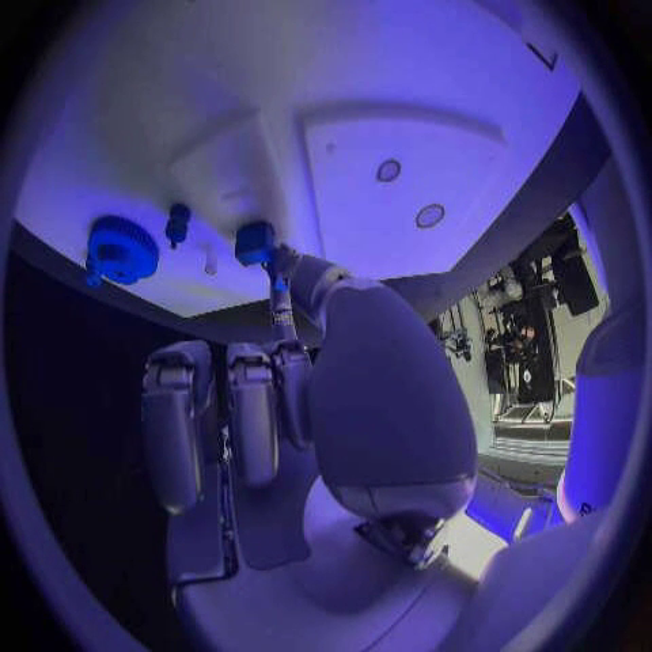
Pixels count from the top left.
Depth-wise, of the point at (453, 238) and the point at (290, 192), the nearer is the point at (290, 192).
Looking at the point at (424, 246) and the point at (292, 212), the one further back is the point at (424, 246).
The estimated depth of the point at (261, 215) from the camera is 100 millimeters.
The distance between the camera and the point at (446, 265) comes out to 186 millimeters.
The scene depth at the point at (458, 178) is 78 millimeters.
